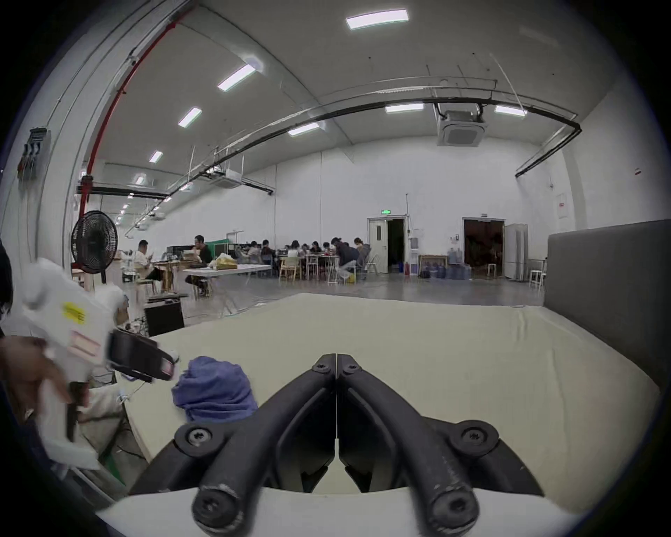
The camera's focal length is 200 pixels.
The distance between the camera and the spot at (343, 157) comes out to 721 centimetres.
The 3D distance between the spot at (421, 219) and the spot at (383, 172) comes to 225 centimetres.
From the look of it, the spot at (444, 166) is 578 centimetres from the camera.
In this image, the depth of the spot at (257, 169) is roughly 863 centimetres.
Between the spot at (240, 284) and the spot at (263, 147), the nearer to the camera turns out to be the spot at (240, 284).
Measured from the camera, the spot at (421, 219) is 637 centimetres away.
